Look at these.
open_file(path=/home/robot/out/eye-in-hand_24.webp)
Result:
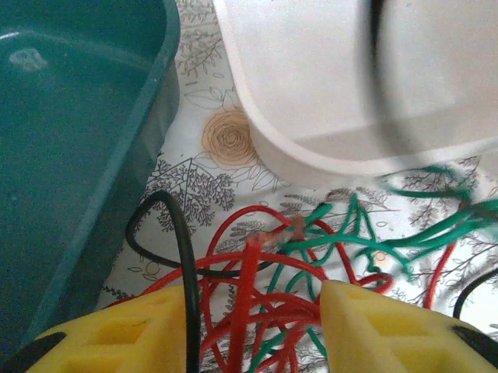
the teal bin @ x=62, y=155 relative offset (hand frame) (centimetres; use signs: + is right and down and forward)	-11.5, -1.0, +10.0
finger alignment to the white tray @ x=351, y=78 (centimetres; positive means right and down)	+6.5, -4.9
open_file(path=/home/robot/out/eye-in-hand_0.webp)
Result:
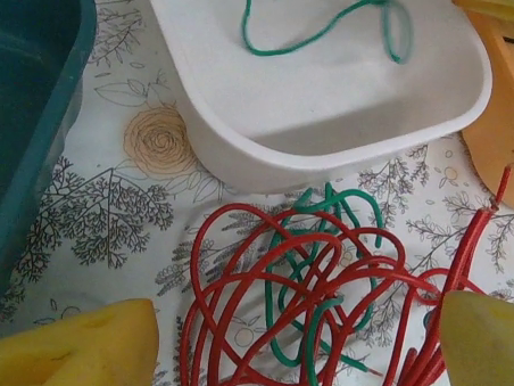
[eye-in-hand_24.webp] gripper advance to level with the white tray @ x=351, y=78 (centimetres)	14.8
